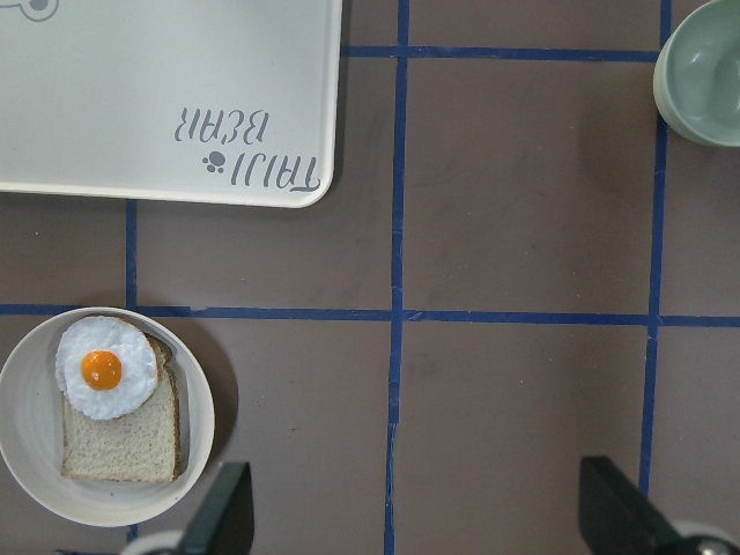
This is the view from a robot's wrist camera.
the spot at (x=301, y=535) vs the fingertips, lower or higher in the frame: lower
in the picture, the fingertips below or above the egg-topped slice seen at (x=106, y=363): below
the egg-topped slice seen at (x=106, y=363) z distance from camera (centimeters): 46.9
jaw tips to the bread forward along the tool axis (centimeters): 31.9
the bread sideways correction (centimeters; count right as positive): -23.1
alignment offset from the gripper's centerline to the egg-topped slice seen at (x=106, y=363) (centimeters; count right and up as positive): -24.7, -4.6
